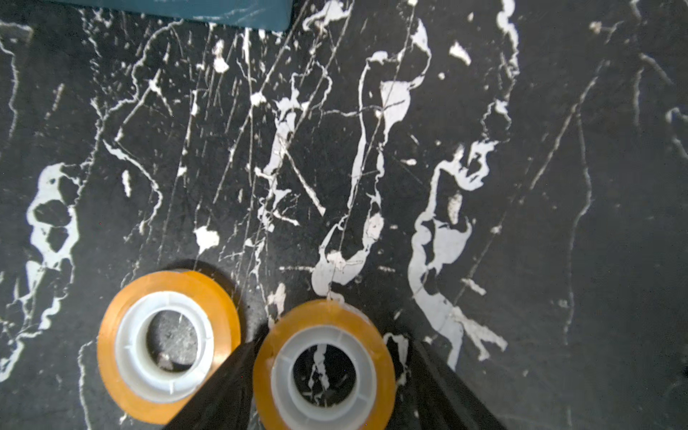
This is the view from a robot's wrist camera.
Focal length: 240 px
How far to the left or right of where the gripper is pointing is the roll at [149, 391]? Left: 7.4cm
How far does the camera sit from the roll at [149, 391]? 9.5cm
